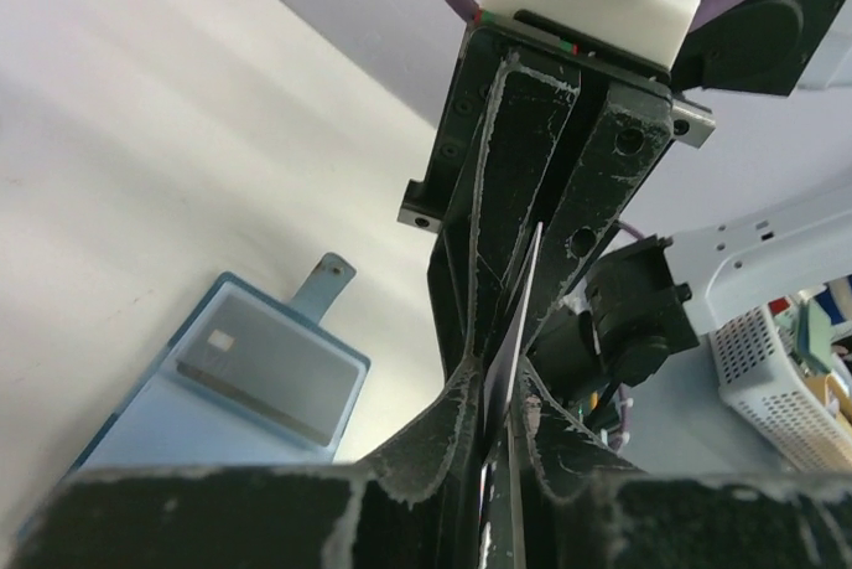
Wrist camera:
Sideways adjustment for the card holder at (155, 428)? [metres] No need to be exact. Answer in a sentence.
Measured left/right from the fingertips, the card holder at (155, 428) sits 0.15 metres to the left.
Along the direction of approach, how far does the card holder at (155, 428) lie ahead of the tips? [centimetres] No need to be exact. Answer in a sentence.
Along the tool axis, the card holder at (155, 428) sits beyond the tool tip by 3 centimetres.
